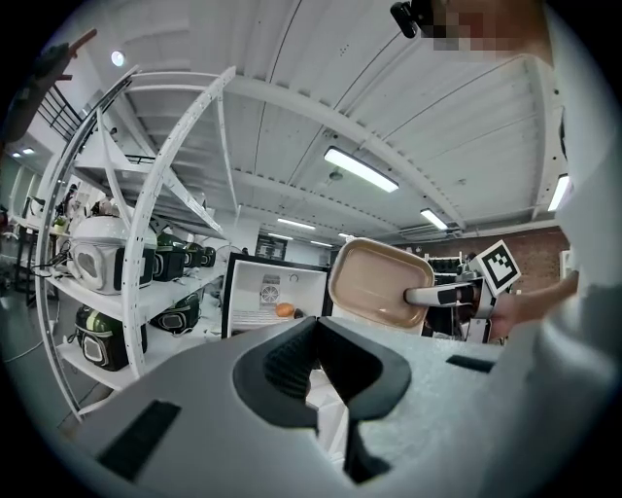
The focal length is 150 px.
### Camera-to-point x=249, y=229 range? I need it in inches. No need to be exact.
194 inches

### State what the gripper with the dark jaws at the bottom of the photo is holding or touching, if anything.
Nothing clearly visible

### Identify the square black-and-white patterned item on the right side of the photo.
It is a printed fiducial marker, the kind used for visual tracking.

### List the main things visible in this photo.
White shelving, helmet-like devices, tan tray, white box, orange object, ceiling lights, gripper jaws

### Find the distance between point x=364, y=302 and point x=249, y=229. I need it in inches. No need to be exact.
209 inches

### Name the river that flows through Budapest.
The Danube flows through Budapest.

